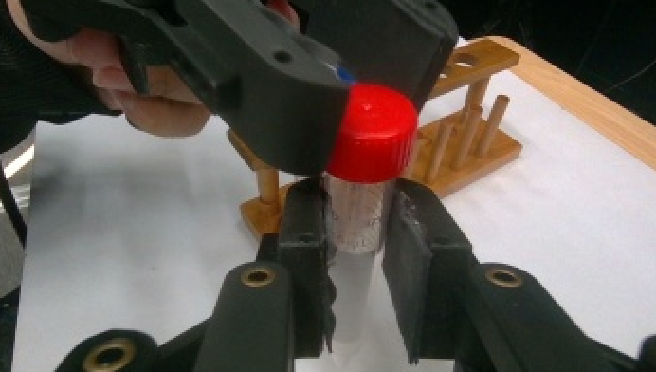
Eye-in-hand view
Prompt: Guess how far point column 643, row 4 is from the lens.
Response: 1187 millimetres

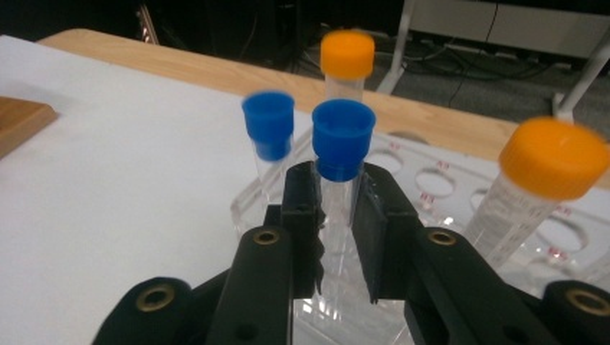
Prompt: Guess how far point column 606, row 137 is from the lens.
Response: 1277 millimetres

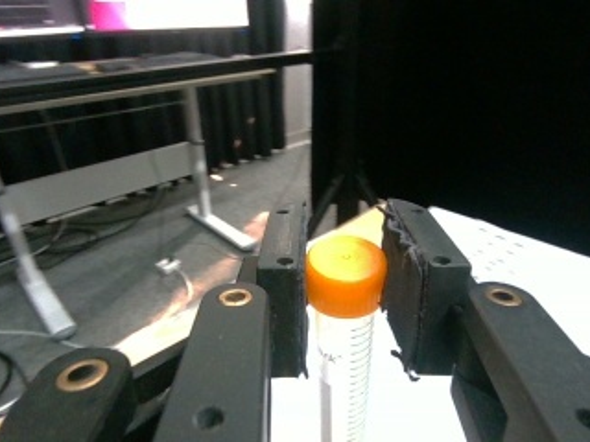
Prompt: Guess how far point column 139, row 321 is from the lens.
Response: 1368 millimetres

